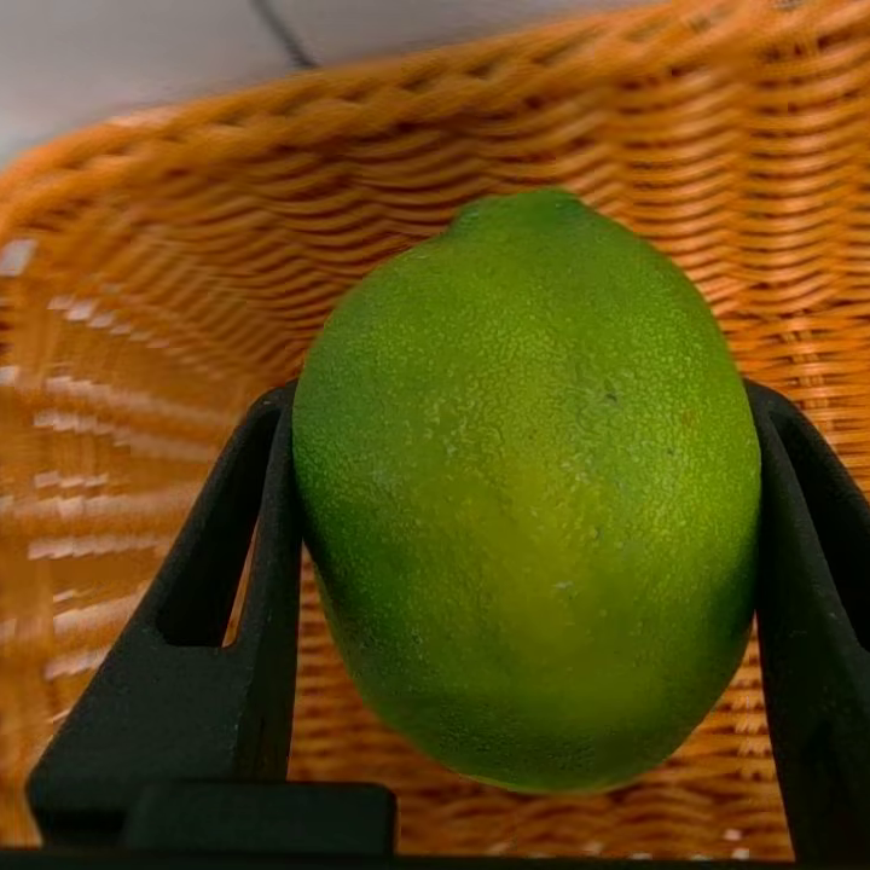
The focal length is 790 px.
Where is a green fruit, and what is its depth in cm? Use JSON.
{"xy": [528, 463], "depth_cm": 8.5}
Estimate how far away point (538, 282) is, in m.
0.09
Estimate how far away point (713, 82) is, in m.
0.14
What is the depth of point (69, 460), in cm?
17.6
